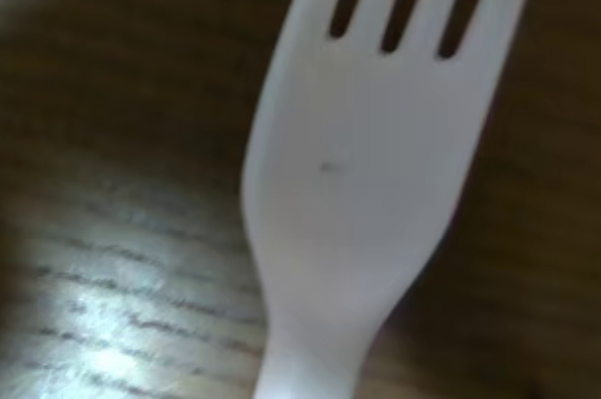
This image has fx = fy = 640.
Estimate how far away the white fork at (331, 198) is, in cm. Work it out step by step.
Real size ≈ 2.6 cm
Endpoints: (246, 170), (441, 235)
Size in pixels = √((441 − 246)² + (235 − 170)²) = 206 px
Distance = focal length × real size ÷ size in pixels = 640 × 2.6 ÷ 206 = 8.1 cm
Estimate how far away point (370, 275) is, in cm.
8.4
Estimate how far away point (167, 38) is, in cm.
7.6
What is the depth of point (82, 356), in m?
0.09
